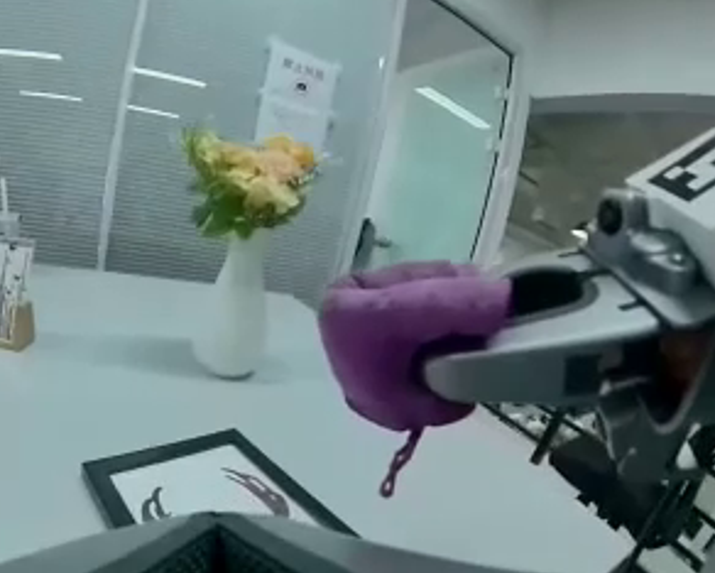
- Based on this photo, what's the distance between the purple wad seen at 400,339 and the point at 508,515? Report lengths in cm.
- My estimate is 31.7 cm.
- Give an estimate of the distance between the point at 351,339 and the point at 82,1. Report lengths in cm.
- Looks like 162.1 cm.
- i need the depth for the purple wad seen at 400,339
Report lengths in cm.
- That's 15.4 cm.
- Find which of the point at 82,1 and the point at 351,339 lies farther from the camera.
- That would be the point at 82,1.
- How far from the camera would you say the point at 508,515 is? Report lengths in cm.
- 35.0 cm.
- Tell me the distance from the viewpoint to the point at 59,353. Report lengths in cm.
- Around 34.8 cm.
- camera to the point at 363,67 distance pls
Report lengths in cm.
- About 164.4 cm from the camera.
